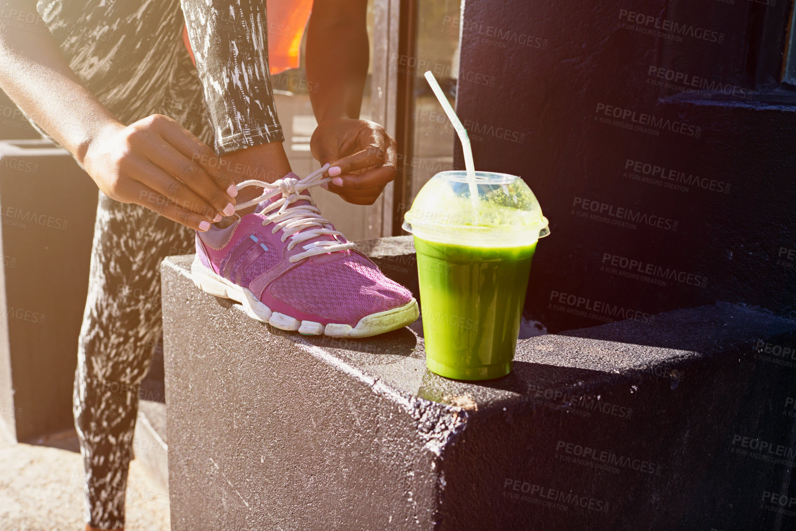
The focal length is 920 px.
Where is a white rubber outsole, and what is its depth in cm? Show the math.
Pixel: (298, 325)
Edges: (194, 283), (411, 323)
Apparent size = √((411 - 194)² + (323 - 283)²) = 221 px
Actual size ≈ 20.7 cm
Depth = focal length × actual size / apparent size = 920 × 20.7 / 221 = 86.2 cm
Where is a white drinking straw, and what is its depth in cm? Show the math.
Pixel: (460, 134)
Edges: (430, 70), (478, 205)
Apparent size = √((478 - 430)² + (205 - 70)²) = 143 px
Actual size ≈ 11.2 cm
Depth = focal length × actual size / apparent size = 920 × 11.2 / 143 = 72.1 cm
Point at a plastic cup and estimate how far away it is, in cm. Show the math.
Pixel: (473, 270)
Edges: (467, 378), (478, 173)
Apparent size = √((478 - 467)² + (378 - 173)²) = 205 px
Actual size ≈ 16.1 cm
Depth = focal length × actual size / apparent size = 920 × 16.1 / 205 = 72.3 cm
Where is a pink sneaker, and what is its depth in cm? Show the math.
Pixel: (298, 268)
Edges: (212, 225), (411, 322)
Apparent size = √((411 - 212)² + (322 - 225)²) = 221 px
Actual size ≈ 21.2 cm
Depth = focal length × actual size / apparent size = 920 × 21.2 / 221 = 88.3 cm
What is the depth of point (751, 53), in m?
1.077
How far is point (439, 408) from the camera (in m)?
0.702
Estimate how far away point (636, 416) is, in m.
0.802
